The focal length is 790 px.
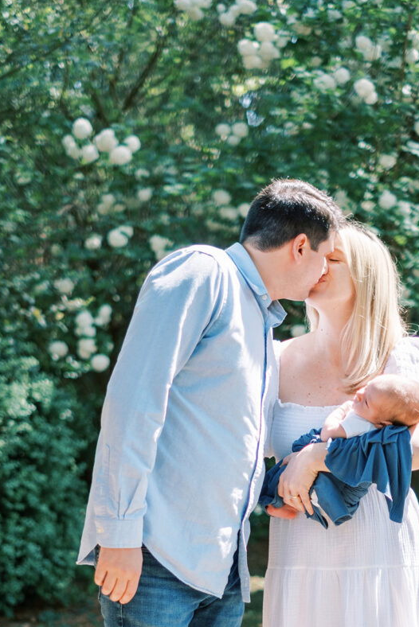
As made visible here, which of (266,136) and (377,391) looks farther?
(266,136)

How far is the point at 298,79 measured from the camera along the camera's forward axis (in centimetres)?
511

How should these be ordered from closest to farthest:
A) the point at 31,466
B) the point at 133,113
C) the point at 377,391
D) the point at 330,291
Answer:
the point at 377,391, the point at 330,291, the point at 31,466, the point at 133,113

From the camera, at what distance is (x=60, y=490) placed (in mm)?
4820

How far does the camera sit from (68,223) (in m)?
5.35

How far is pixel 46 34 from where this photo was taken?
5125mm

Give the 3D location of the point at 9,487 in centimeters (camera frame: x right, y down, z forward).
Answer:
(-115, 100, 451)

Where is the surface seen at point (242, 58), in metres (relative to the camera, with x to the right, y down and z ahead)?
(0.22, -1.68, 5.31)

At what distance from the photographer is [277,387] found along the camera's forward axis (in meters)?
2.35

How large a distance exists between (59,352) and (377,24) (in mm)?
2799

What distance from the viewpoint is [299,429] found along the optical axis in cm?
229

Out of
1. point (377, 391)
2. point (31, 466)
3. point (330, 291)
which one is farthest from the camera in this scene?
point (31, 466)

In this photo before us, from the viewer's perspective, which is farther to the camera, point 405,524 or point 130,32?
point 130,32

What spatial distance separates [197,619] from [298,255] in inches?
37.7

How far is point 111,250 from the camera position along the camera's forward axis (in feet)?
17.1

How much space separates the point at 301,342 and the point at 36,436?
8.45 feet

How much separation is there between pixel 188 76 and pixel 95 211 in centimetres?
122

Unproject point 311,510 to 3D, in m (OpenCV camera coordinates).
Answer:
(0.27, 0.53, 2.09)

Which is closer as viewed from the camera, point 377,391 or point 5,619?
point 377,391

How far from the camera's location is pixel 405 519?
2.21 meters

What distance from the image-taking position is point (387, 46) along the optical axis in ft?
16.2

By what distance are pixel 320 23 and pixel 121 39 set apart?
52.9 inches

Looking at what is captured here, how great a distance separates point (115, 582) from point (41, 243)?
3.81 metres
